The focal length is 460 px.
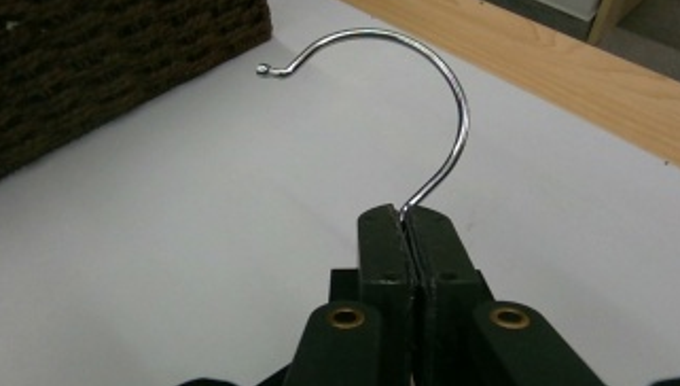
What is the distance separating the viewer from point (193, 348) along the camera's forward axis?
180mm

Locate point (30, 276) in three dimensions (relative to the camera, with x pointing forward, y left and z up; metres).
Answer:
(0.207, 0.136, -0.037)

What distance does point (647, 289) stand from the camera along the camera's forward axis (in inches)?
7.04

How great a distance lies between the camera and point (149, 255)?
0.209m

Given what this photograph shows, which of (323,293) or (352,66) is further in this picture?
(352,66)

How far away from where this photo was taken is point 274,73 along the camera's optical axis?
0.279m

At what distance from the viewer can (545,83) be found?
0.962 feet

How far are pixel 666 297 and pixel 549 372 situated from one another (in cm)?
15.7

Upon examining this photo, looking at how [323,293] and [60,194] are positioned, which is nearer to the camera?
[323,293]

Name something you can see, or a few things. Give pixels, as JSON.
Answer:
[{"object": "chrome hook", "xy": [464, 115]}]

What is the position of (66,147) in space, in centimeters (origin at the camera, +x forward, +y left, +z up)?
(25.8, 14.8, 2.5)

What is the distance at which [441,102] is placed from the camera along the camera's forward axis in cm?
26.0

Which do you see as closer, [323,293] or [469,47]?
[323,293]

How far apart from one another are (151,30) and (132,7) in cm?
1.5

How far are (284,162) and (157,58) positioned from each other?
9.6cm

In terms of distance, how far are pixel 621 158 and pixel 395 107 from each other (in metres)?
0.119

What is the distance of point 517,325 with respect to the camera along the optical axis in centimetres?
7.1

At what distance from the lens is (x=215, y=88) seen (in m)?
0.283
